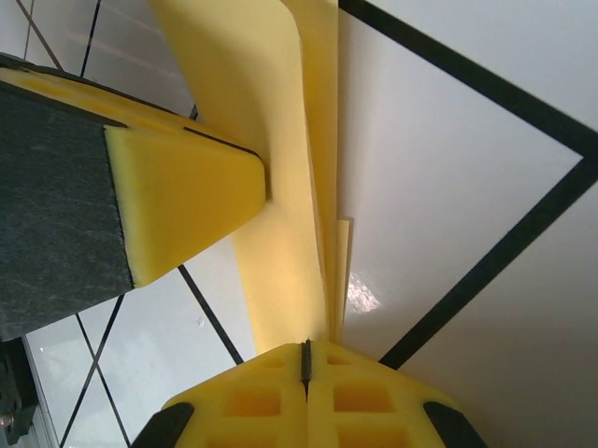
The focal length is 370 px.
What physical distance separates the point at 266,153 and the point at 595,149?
0.239 feet

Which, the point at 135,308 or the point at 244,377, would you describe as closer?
the point at 244,377

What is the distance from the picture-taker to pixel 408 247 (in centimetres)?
7.9

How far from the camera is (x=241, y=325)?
4.56 inches

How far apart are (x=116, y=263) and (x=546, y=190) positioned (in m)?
0.084

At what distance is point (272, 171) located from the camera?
0.102 metres

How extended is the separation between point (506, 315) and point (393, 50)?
58 mm

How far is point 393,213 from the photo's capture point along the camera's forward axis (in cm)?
8.1

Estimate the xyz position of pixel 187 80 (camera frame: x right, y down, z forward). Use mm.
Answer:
(-39, -51, 128)

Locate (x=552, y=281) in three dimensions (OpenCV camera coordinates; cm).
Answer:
(4.3, 0.9, 6.2)

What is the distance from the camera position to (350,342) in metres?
0.090

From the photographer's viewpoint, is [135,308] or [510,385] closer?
[510,385]

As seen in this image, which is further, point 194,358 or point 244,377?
point 194,358

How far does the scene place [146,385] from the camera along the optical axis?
16.0 cm

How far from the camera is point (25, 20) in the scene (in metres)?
0.247

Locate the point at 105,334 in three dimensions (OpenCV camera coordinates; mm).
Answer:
(-98, 54, 186)

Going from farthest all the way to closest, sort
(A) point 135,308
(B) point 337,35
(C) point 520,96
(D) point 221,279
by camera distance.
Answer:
(A) point 135,308 → (D) point 221,279 → (B) point 337,35 → (C) point 520,96

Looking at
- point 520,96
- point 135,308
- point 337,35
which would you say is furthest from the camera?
point 135,308

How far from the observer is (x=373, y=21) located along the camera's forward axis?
8.2cm

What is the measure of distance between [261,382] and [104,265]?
0.135ft

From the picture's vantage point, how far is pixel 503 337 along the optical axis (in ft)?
0.222

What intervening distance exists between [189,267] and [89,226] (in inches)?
2.39
